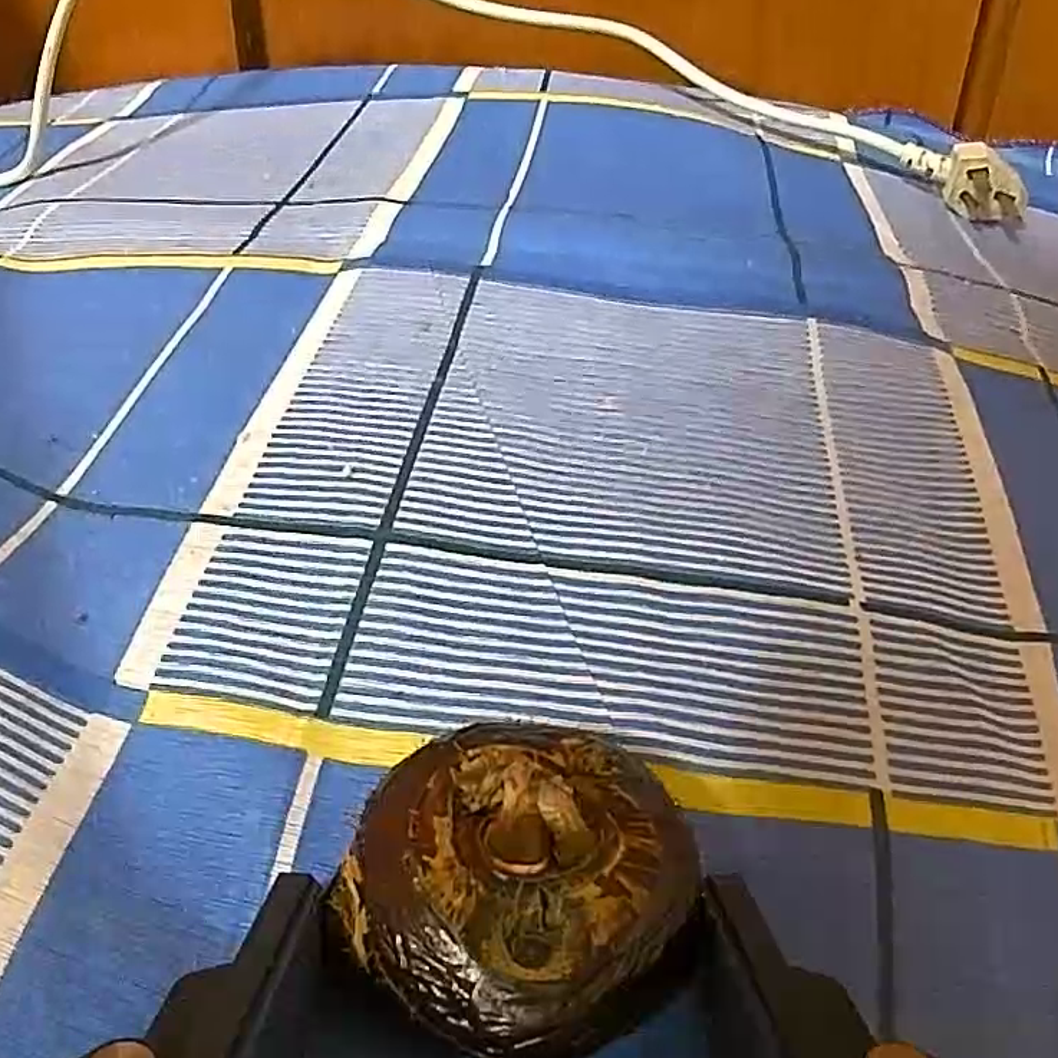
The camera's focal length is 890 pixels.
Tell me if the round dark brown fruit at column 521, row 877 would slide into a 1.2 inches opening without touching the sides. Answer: no
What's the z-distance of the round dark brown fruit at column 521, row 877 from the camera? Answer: approx. 4.0 inches
